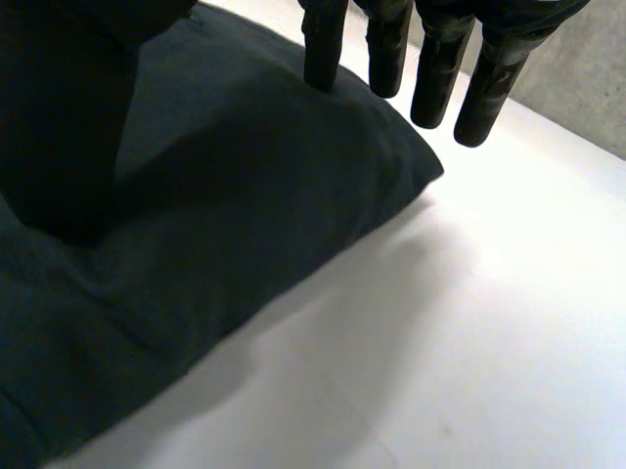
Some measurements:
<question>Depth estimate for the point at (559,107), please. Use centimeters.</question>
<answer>I'd say 52.4cm.</answer>
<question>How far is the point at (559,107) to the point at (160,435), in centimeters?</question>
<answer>61.1cm or so.</answer>
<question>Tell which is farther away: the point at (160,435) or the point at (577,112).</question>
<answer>Farther: the point at (577,112)</answer>
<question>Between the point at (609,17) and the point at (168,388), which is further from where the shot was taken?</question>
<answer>The point at (609,17) is farther.</answer>
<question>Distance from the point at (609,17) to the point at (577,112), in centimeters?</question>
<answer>Straight line: 11.2cm.</answer>
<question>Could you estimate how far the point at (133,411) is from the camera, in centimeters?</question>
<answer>It's roughly 11.3cm from the lens.</answer>
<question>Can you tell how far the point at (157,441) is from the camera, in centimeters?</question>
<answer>The point at (157,441) sits about 10.9cm away.</answer>
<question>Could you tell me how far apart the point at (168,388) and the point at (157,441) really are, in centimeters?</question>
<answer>About 1.6cm.</answer>
